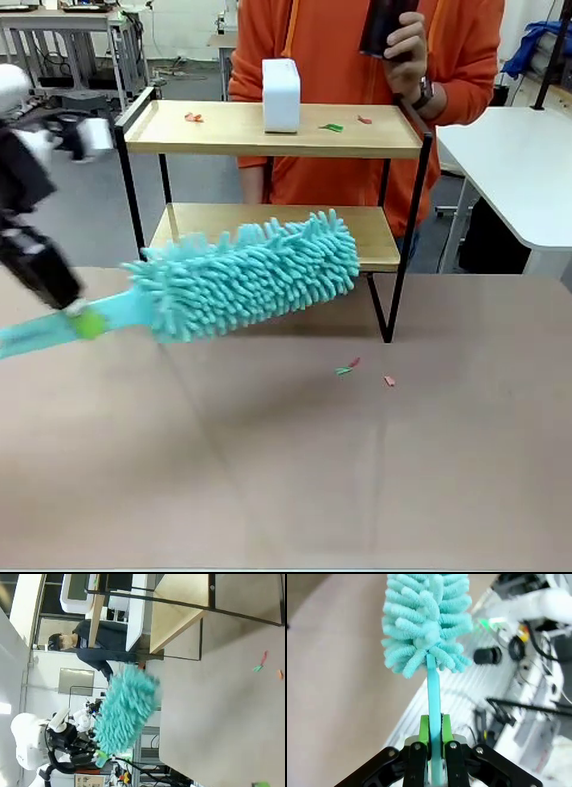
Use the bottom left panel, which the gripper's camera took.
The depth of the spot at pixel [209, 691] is 0.80 m.
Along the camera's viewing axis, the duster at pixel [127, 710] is 0.58 m out.
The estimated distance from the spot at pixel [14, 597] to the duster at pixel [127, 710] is 5.41 m.
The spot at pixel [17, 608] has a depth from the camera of 5.12 m.
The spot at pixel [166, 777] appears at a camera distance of 2.55 m.
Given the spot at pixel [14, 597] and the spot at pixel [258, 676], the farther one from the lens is the spot at pixel [14, 597].
